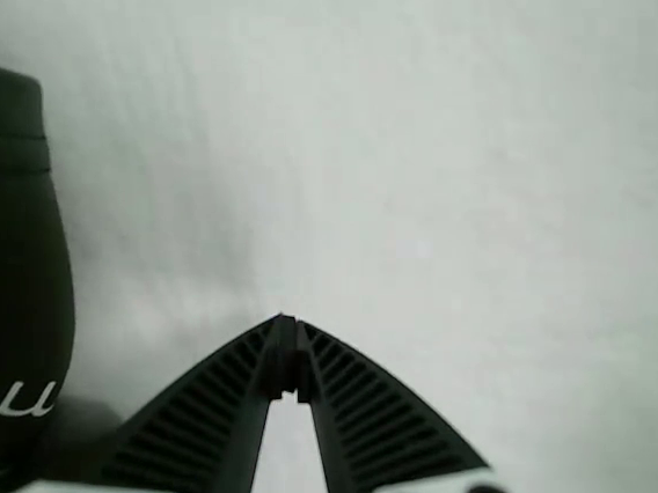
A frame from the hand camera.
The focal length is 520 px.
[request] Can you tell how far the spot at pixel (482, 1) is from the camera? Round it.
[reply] 11 cm
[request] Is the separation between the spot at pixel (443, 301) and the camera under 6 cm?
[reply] no
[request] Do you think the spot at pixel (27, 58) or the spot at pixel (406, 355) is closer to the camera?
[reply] the spot at pixel (27, 58)
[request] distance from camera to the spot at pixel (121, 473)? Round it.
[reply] 8 cm
